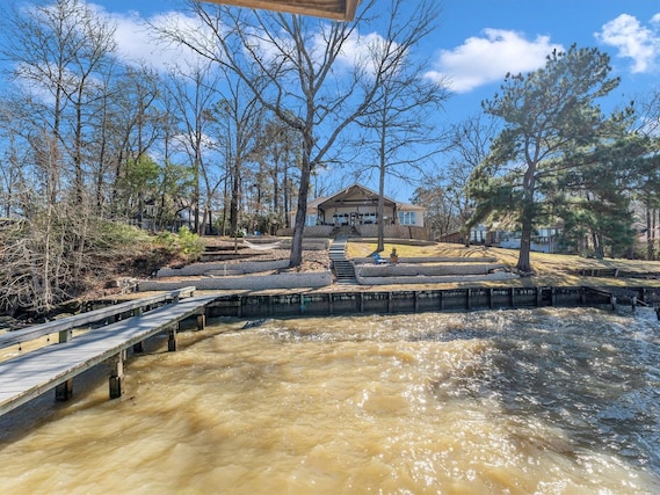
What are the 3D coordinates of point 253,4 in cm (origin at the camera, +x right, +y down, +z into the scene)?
(-46, -146, 205)

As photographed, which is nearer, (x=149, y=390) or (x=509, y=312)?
(x=149, y=390)

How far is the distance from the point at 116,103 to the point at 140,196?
9.02 metres

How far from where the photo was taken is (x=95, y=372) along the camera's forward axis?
768 centimetres

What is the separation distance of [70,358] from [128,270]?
1434 centimetres

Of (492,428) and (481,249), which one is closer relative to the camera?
(492,428)

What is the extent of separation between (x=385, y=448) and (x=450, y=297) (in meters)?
11.7

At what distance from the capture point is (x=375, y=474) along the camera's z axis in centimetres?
389

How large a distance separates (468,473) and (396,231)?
29.9 m

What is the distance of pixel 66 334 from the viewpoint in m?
6.72

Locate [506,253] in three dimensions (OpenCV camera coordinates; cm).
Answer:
(1479, 50, 2765)

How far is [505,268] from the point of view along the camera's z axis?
20.2m

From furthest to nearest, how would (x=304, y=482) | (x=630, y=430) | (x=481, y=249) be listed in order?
(x=481, y=249), (x=630, y=430), (x=304, y=482)

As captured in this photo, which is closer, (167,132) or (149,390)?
(149,390)

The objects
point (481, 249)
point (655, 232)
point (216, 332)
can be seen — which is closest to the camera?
point (216, 332)

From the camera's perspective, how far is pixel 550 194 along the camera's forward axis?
1888 cm

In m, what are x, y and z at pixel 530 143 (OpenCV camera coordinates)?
(11.96, -6.20, 19.58)

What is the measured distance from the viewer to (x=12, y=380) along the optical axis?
457 cm

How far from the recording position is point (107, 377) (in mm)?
7319

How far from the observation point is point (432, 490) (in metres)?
3.60

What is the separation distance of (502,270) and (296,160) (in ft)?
77.6

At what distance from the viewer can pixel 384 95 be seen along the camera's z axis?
1847 centimetres

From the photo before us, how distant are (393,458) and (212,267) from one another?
16.4 metres
